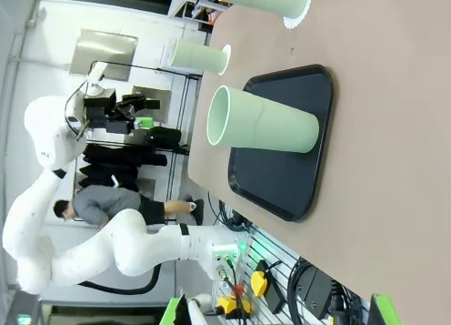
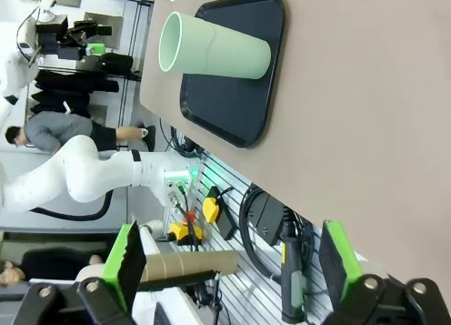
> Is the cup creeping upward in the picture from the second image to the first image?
no
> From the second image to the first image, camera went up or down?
up
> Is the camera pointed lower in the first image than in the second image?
no
